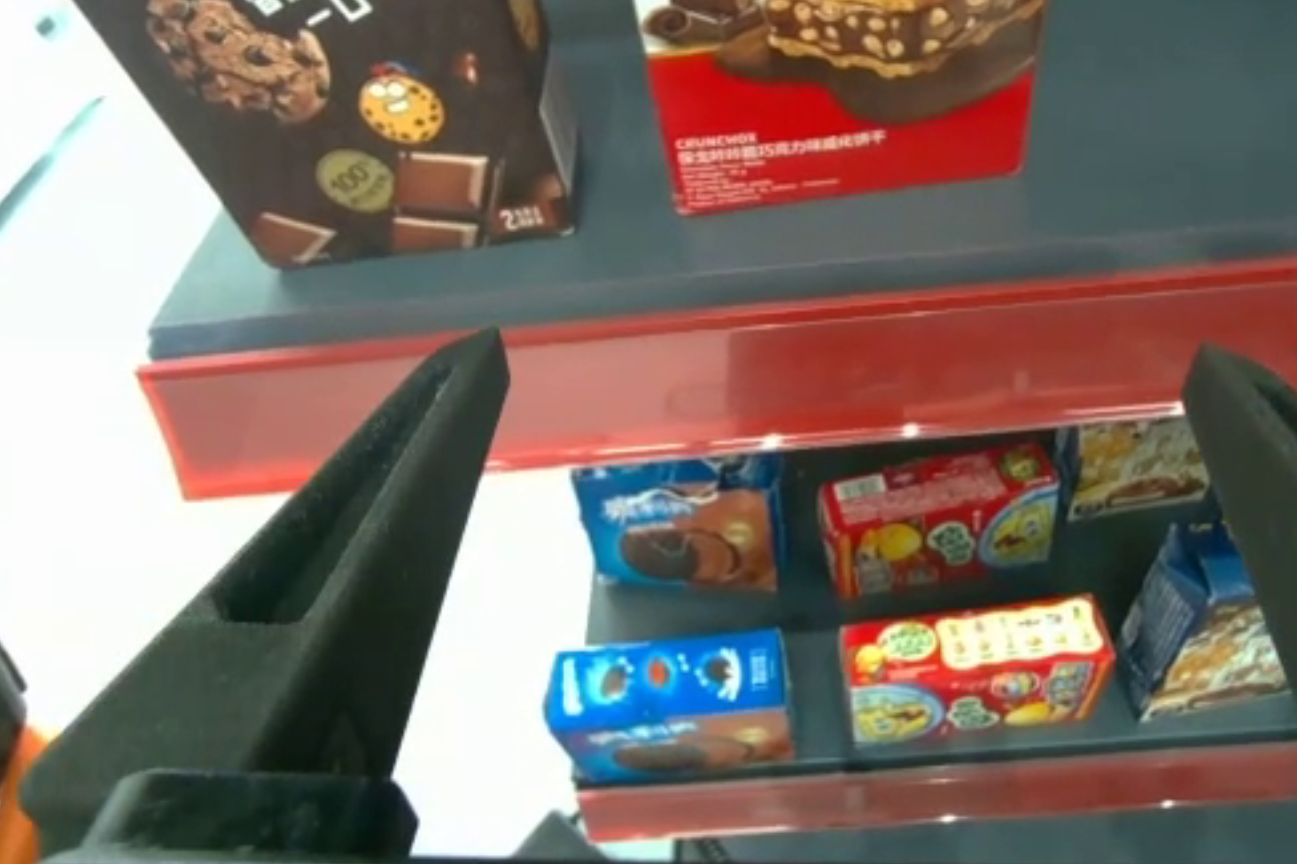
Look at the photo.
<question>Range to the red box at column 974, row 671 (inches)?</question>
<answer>18.7 inches.</answer>
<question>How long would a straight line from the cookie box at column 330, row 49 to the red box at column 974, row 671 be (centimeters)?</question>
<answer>41.1 centimeters.</answer>
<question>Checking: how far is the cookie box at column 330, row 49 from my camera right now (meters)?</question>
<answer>0.198 meters.</answer>
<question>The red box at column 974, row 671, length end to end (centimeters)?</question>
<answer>14.5 centimeters.</answer>
